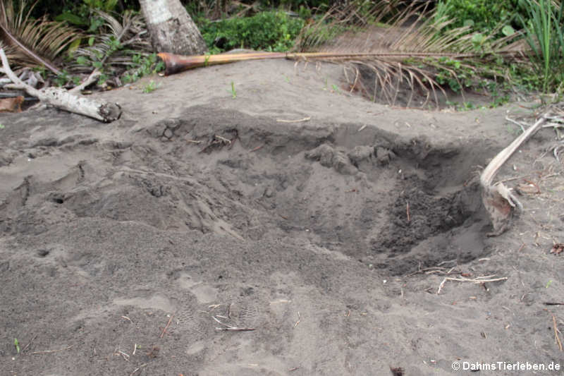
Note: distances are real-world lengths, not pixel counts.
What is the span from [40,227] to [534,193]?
2970 millimetres

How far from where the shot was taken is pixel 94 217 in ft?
8.73

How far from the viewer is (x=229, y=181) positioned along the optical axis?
3598 millimetres

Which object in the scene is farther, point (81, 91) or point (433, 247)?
point (81, 91)

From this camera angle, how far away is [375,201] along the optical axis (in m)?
3.47

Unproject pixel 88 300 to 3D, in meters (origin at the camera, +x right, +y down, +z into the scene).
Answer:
(-0.87, 0.51, 2.07)

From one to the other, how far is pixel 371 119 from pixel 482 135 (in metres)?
0.91

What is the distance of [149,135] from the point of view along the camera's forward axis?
12.9ft

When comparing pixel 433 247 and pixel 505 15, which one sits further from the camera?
pixel 505 15

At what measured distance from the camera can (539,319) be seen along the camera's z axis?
198 centimetres

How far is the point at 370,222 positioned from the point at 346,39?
3.15 meters

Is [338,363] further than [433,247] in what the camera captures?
No

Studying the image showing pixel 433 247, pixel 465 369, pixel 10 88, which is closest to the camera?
pixel 465 369

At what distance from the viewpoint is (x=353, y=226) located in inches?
130

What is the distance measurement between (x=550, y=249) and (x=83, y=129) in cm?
366

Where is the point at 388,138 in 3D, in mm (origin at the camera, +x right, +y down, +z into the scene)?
(872, -406, 3766)

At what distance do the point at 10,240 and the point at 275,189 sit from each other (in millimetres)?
1819

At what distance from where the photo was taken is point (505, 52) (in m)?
5.22

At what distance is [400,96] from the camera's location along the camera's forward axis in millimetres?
5527

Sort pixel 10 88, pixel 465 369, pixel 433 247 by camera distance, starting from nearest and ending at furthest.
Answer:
1. pixel 465 369
2. pixel 433 247
3. pixel 10 88

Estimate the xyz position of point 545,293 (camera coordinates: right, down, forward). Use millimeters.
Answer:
(1216, 485, 2115)

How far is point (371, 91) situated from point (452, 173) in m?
2.17

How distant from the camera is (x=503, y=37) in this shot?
565 cm
